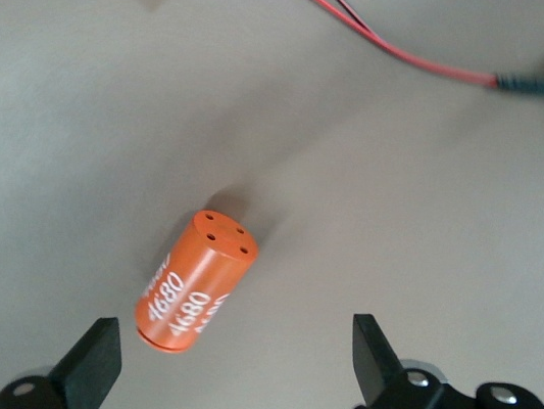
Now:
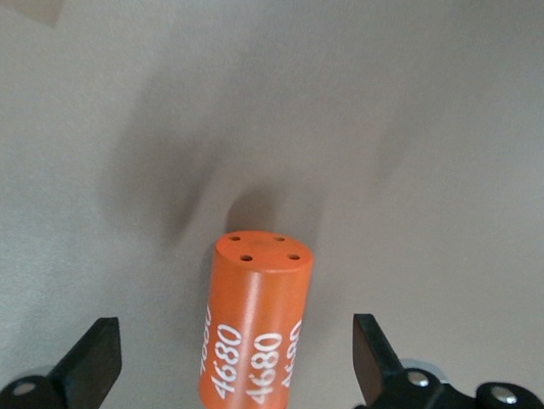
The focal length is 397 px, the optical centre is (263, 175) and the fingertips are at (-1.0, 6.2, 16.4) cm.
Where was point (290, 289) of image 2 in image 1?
[230, 271]
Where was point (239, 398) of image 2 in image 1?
[162, 325]
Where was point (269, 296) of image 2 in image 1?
[214, 269]
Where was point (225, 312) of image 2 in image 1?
[179, 265]
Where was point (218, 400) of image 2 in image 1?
[147, 319]
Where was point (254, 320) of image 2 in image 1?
[196, 280]
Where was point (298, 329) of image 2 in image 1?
[223, 299]
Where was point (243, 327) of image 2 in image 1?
[187, 281]
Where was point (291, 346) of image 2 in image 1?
[213, 307]
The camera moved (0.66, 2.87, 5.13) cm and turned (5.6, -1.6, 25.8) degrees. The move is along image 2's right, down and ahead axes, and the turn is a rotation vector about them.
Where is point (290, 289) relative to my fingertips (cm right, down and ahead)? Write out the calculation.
Same point in image 1: (230, 271)
Lens distortion: small
Corrected for the turn = (230, 271) rotated by (-5.6, 1.6, -25.8) degrees = (295, 314)
Shift in y = 314 − 289 = 25 px
Pixels from centre = 314 − 175 = 139 px
Depth = (focal length × move down − pixels from centre × move ahead) ÷ shift = (397 × 2.87 − 139 × 5.13) ÷ 25 = (1139.39 − 713.07) ÷ 25 = 426.32 ÷ 25 = 17.1 cm
Right of the camera = (x − centre x) × depth ÷ focal length = (290 − 263) × 17.1 ÷ 397 = 1.2 cm
Down from the camera = (y − centre y) × depth ÷ focal length = (289 − 175) × 17.1 ÷ 397 = 4.9 cm
Offset = (right, down, depth) − fingertips = (1.2, 4.9, 17.1) − (-1.0, 6.2, 16.4) = (2.2, -1.3, 0.7) cm
Between the fingers? maybe
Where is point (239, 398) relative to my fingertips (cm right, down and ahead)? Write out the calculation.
Same point in image 1: (162, 325)
Lens distortion: small
Corrected for the turn = (162, 325) rotated by (-5.6, 1.6, -25.8) degrees = (256, 398)
Shift in x = 256 − 239 = 17 px
Pixels from centre = 256 − 263 = -7 px
Depth = (focal length × move right − pixels from centre × move ahead) ÷ shift = (397 × 0.66 − (-7) × 5.13) ÷ 17 = (262.02 − (-35.91)) ÷ 17 = 297.93 ÷ 17 = 17.5 cm
Right of the camera = (x − centre x) × depth ÷ focal length = (239 − 263) × 17.5 ÷ 397 = -1.1 cm
Down from the camera = (y − centre y) × depth ÷ focal length = (398 − 175) × 17.5 ÷ 397 = 9.8 cm
Offset = (right, down, depth) − fingertips = (-1.1, 9.8, 17.5) − (-1.0, 6.2, 16.4) = (-0.1, 3.6, 1.1) cm
Between the fingers? no
